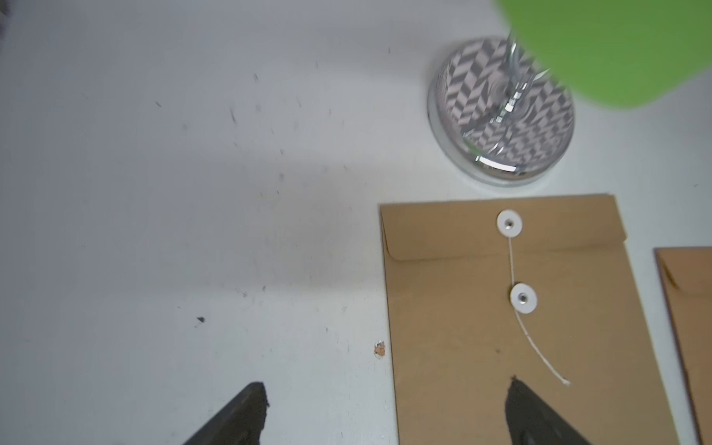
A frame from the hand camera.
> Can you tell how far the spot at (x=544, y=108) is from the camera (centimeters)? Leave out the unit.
26.2
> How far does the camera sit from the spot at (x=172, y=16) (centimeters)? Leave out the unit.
29.4
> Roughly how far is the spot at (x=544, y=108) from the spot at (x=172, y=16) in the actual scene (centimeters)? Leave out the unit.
38.8
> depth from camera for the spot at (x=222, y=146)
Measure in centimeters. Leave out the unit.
25.6
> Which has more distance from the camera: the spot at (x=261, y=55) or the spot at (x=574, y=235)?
spot at (x=261, y=55)
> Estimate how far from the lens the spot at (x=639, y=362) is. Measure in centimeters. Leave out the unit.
20.9
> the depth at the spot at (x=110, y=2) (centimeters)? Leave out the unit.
29.5
